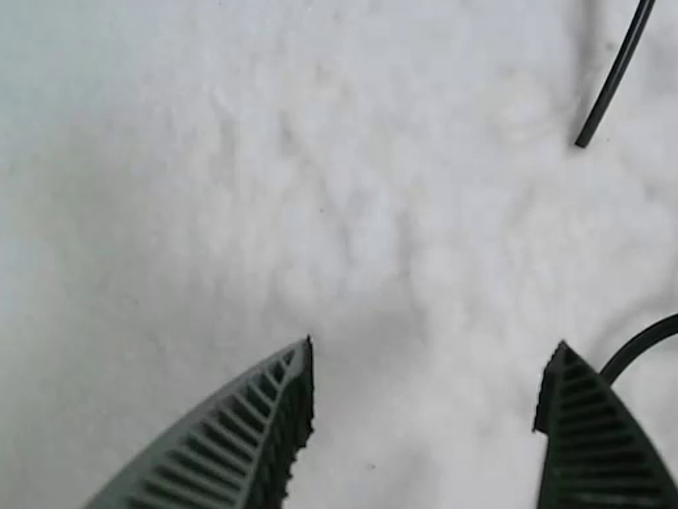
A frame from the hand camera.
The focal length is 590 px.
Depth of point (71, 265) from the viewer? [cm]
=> 17.2 cm.
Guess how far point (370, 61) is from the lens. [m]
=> 0.165 m.
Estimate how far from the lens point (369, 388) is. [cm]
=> 15.4 cm.
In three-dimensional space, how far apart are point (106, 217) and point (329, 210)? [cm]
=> 6.5 cm.
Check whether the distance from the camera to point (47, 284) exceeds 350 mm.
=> No.
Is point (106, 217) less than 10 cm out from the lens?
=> No.
